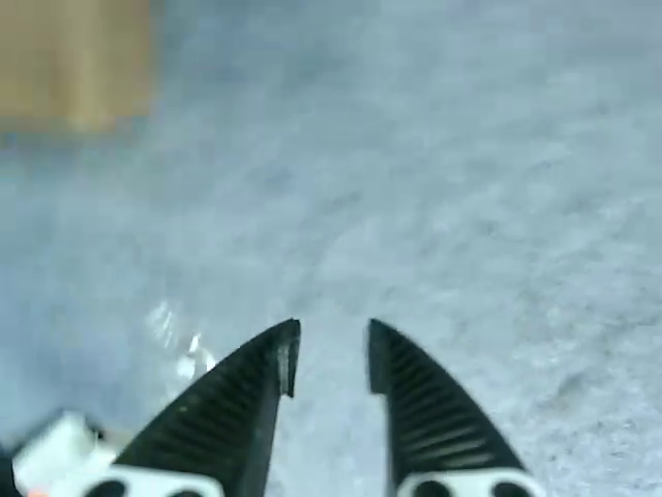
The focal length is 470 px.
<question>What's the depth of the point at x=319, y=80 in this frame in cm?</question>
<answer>15.7 centimeters from the camera.</answer>
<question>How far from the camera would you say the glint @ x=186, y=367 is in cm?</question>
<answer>The depth is 22.8 centimeters.</answer>
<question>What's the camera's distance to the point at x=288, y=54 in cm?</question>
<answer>It's about 15.4 centimeters away.</answer>
